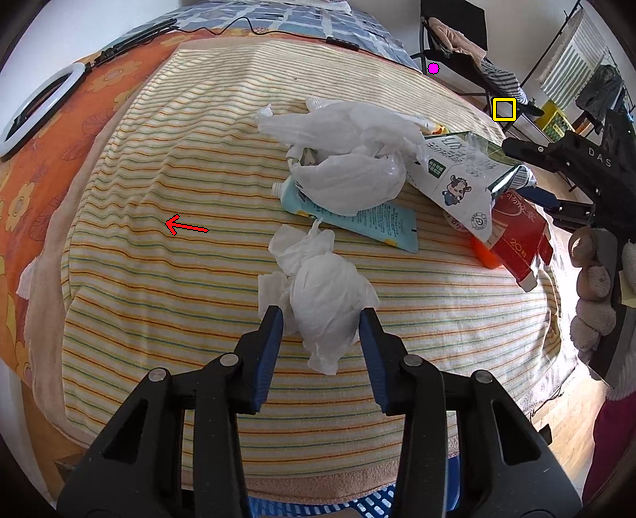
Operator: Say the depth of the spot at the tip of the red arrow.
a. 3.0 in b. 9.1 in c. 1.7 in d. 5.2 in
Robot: d
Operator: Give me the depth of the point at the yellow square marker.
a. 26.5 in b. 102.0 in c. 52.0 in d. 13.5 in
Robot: c
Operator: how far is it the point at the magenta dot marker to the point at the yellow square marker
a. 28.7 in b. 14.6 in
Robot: a
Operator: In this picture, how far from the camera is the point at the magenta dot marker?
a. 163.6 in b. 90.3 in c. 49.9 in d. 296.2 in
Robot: c
